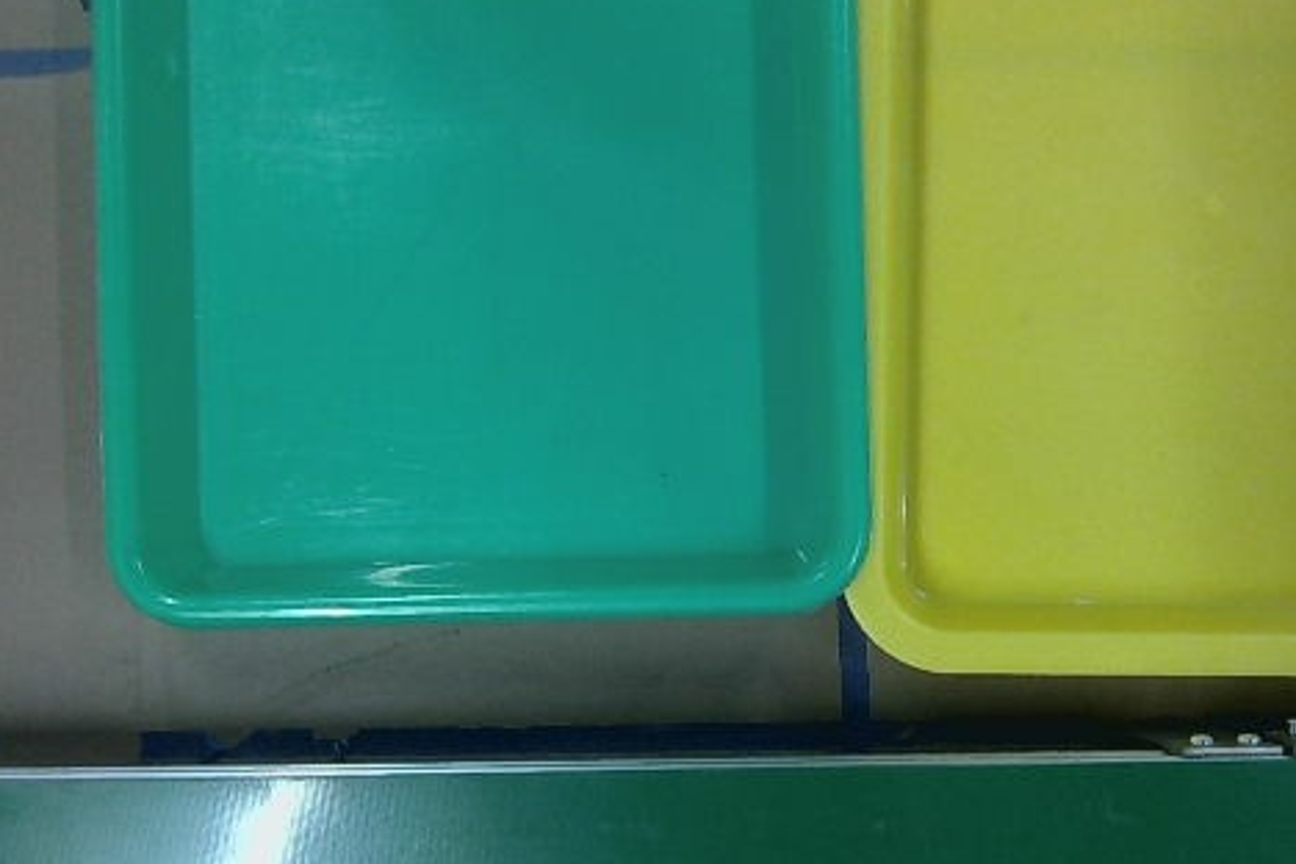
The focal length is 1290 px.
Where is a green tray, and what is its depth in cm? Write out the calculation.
Pixel: (486, 225)
Edge pixels: (104, 285), (860, 269)
Span in the image = √((860 − 104)² + (285 − 269)²) = 756 px
Physical span ≈ 24.5 cm
Depth = focal length × physical span / span in the image = 1290 × 24.5 / 756 = 41.8 cm
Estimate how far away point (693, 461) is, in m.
0.442
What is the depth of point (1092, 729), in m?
0.457
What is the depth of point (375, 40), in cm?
43.8
